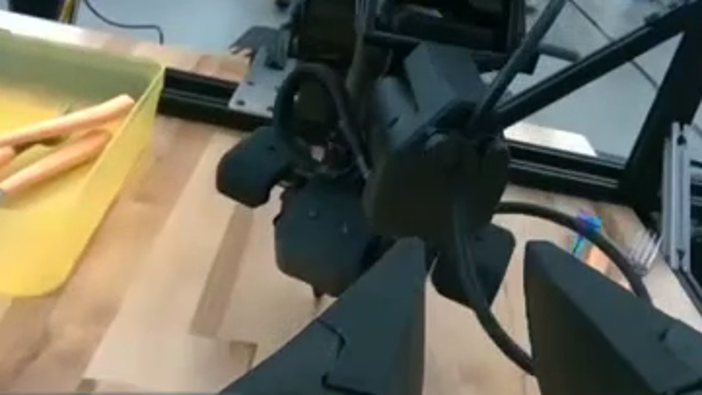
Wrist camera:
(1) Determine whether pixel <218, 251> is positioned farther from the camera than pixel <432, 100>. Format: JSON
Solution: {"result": true}
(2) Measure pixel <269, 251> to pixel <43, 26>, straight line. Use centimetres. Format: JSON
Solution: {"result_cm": 47.0}
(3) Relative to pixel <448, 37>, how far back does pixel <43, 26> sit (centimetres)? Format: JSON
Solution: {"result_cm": 47.5}
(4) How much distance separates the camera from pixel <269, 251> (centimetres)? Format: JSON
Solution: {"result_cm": 49.1}
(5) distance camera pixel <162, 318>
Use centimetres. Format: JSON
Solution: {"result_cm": 41.5}
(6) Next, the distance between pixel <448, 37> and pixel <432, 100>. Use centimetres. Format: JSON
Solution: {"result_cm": 5.2}
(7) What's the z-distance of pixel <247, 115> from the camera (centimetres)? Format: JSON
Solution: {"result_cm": 64.0}
